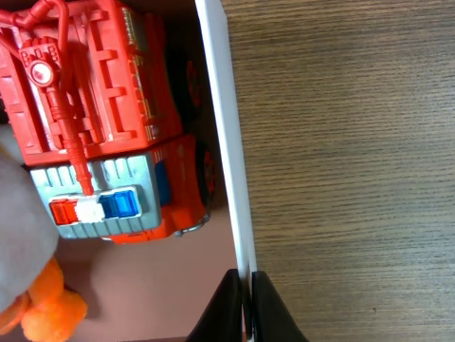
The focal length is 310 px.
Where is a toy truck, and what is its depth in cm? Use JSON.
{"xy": [98, 84], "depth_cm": 9.7}
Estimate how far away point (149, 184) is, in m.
0.105
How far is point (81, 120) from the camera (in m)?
0.097
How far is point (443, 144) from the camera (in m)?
0.171
